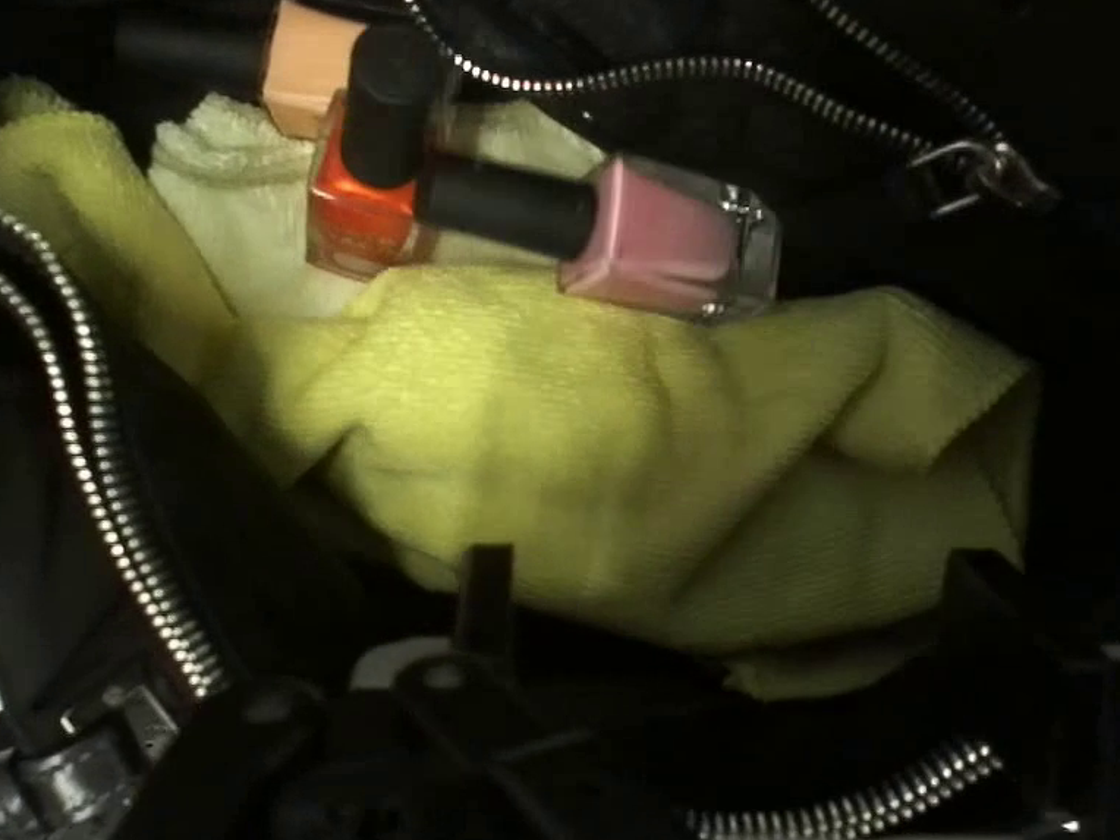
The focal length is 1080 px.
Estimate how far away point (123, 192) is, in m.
0.25
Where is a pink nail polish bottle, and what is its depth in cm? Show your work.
Location: (663, 238)
Edge pixels: (420, 188), (776, 262)
Size in pixels = √((776 − 420)² + (262 − 188)²) = 364 px
Actual size ≈ 8.0 cm
Depth = focal length × actual size / size in pixels = 1080 × 8.0 / 364 = 23.7 cm
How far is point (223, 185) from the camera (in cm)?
25.9
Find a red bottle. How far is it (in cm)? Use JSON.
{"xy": [370, 154], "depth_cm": 21.7}
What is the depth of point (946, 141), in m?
0.20
